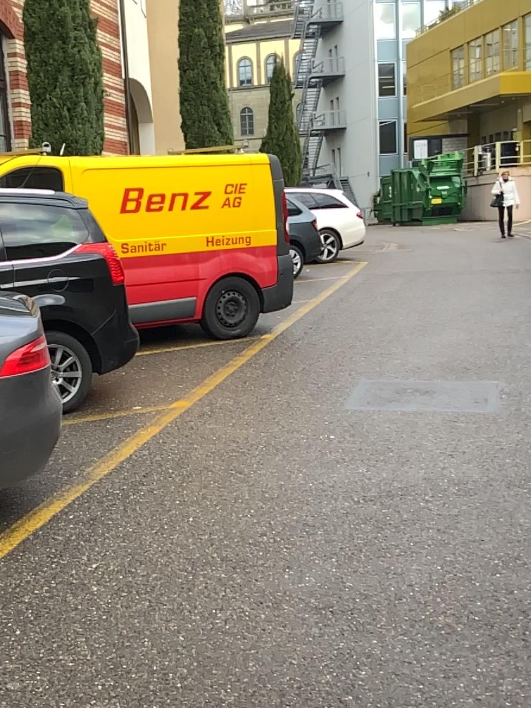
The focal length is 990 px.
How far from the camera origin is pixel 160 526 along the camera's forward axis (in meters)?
4.53

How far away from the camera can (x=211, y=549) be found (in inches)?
168

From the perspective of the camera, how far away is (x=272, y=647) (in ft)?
11.0

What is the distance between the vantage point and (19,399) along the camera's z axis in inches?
174

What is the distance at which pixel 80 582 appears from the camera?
391 cm

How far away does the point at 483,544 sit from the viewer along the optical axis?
4.24m

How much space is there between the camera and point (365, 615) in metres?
3.61

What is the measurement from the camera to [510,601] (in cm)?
369

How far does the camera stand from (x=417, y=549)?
4.24m
